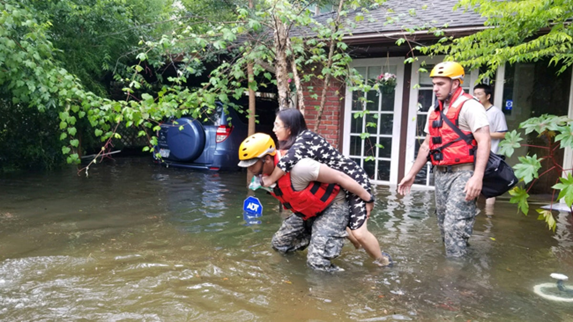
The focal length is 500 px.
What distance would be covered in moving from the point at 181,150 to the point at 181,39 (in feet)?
15.5

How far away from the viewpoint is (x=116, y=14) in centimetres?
1066

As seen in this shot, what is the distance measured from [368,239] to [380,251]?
0.90ft

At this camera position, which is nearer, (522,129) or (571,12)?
(571,12)

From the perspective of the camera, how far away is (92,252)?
16.2ft

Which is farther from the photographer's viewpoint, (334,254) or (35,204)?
(35,204)

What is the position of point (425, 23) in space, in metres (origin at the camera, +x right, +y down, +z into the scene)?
(2.10, -2.08, 7.53)

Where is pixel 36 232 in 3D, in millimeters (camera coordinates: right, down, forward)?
(-2842, 814, 5664)

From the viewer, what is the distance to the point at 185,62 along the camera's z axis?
7.09m

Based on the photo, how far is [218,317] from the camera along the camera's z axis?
11.2ft

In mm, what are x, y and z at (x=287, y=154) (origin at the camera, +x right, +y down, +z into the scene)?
(6, -49, 3918)

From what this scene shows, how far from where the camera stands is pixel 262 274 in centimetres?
433

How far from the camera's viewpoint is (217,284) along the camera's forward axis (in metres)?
4.06

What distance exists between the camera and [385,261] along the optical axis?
4535 mm

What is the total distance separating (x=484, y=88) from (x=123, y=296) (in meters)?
5.03

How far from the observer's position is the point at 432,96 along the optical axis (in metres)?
8.79

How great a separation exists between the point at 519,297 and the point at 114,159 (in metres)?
11.3

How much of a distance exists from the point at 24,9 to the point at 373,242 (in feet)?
17.1

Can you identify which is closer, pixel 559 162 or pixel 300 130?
pixel 300 130

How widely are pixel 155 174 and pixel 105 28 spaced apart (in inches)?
128

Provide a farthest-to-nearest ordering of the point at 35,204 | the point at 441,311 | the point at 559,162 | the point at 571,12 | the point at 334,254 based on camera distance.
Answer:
the point at 559,162 → the point at 35,204 → the point at 571,12 → the point at 334,254 → the point at 441,311

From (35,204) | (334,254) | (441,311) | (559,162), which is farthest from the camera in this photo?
(559,162)

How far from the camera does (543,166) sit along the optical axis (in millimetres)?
8961
